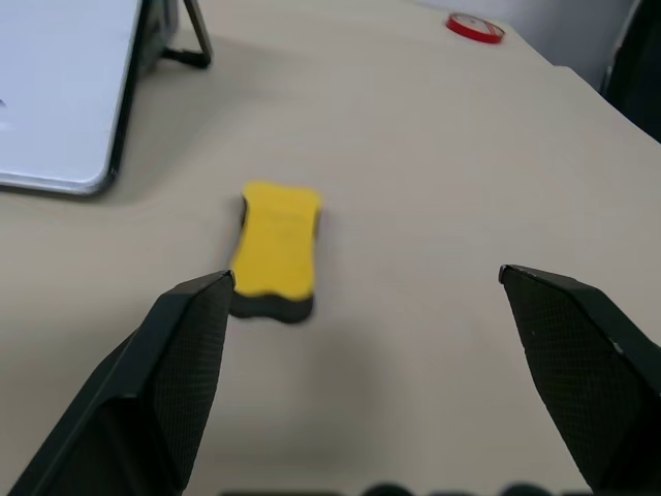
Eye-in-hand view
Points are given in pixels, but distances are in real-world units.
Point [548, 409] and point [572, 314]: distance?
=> About 2.3 cm, straight-line.
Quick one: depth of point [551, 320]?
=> The camera is 8.1 cm from point [551, 320].
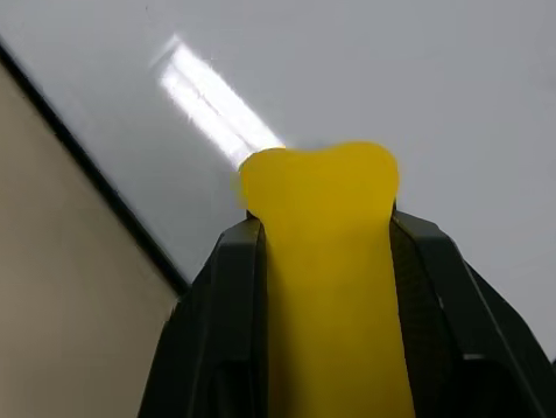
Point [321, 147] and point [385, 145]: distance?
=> About 1.7 cm, straight-line.
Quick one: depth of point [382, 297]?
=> The camera is 8.9 cm from point [382, 297].
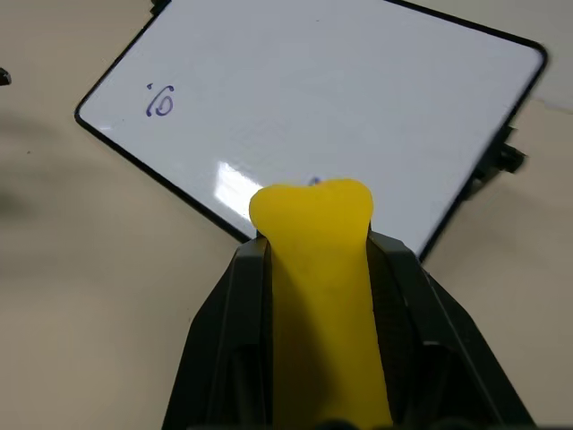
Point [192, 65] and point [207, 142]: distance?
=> About 7.1 cm, straight-line.
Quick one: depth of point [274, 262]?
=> The camera is 9.3 cm from point [274, 262].
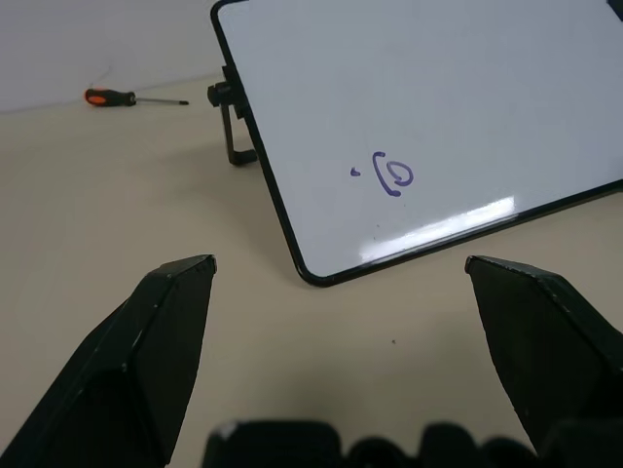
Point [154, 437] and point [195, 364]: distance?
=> About 2.0 cm, straight-line.
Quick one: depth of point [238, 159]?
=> The camera is 31.1 cm from point [238, 159].
